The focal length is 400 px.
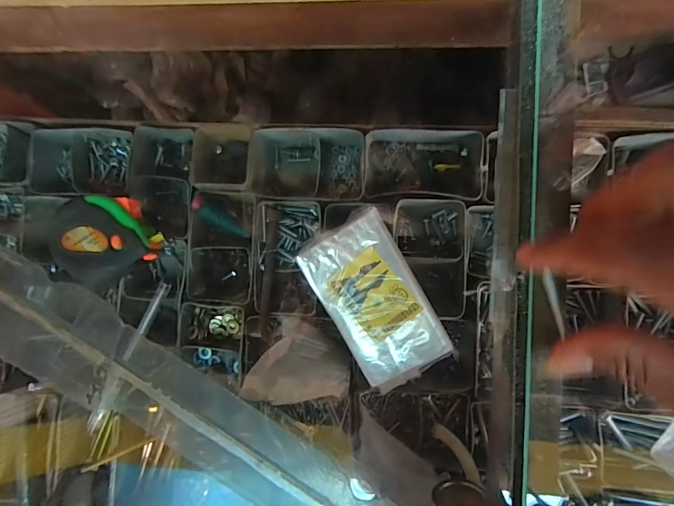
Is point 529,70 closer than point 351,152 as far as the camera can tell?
Yes

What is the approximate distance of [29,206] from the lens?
0.381m

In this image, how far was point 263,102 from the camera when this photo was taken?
1.296 m

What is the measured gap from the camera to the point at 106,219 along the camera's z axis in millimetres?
335

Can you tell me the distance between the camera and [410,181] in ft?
1.179

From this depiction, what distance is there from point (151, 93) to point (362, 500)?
1.315 m

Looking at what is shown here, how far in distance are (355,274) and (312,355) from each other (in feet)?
0.254

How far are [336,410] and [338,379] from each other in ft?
0.124

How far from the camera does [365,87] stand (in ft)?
3.990

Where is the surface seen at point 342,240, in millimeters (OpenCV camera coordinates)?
(5, -10, 308)

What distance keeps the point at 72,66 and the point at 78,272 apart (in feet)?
3.685

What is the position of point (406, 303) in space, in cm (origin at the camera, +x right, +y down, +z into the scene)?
(5.4, 3.9, 30.2)

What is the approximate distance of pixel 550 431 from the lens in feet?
0.564

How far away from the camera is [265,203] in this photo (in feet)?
1.155

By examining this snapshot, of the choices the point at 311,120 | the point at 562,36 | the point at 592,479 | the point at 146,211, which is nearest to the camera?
the point at 562,36

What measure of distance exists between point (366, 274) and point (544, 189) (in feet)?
0.507

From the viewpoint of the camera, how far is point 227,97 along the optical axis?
125.1 centimetres

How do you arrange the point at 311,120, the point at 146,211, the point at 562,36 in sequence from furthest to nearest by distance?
the point at 311,120 > the point at 146,211 > the point at 562,36

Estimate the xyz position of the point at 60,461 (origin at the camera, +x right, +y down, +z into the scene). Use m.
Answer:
(-0.249, 0.189, 0.381)

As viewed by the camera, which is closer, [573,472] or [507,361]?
[507,361]

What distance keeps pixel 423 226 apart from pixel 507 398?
0.201 meters

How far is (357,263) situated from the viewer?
1.006ft
